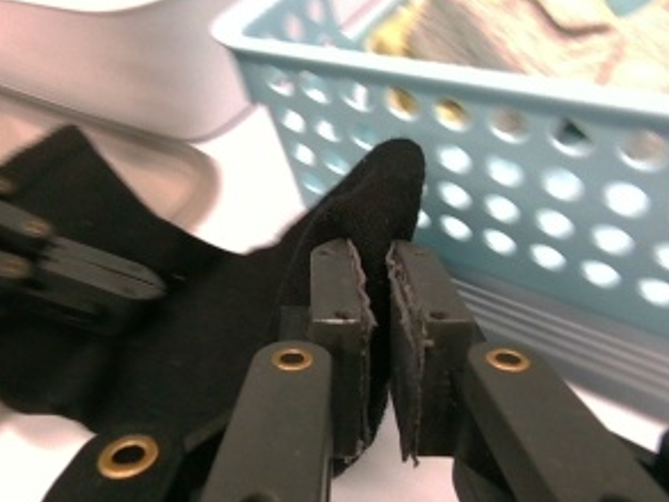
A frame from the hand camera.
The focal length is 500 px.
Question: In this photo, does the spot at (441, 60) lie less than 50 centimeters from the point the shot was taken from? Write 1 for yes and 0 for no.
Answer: 1

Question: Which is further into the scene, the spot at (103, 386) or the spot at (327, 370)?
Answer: The spot at (103, 386), I'd say.

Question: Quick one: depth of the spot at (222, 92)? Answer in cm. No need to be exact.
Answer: Roughly 26 centimeters.

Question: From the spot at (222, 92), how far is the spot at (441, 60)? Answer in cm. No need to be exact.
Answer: Roughly 11 centimeters in a straight line.

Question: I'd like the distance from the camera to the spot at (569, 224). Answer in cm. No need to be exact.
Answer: 14 centimeters.

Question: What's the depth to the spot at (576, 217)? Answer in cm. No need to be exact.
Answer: Estimated at 13 centimeters.

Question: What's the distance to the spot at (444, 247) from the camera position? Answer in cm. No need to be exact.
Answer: Close to 18 centimeters.

